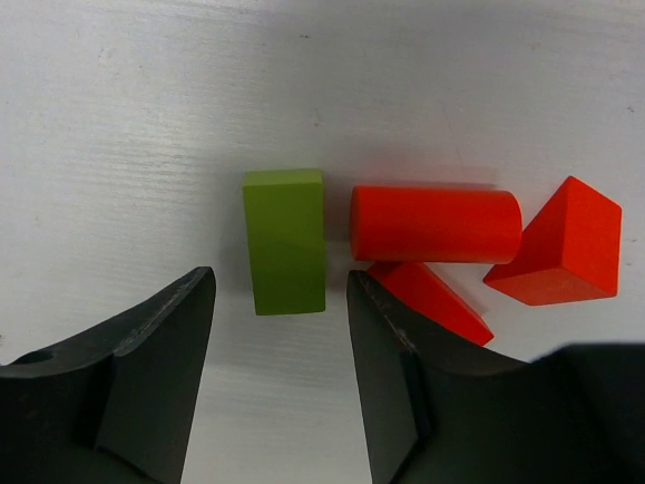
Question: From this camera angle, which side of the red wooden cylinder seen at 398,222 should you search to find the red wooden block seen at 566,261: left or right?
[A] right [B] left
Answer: [A] right

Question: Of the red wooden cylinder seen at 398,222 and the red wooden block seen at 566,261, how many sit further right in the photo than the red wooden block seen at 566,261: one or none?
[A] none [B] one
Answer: [A] none

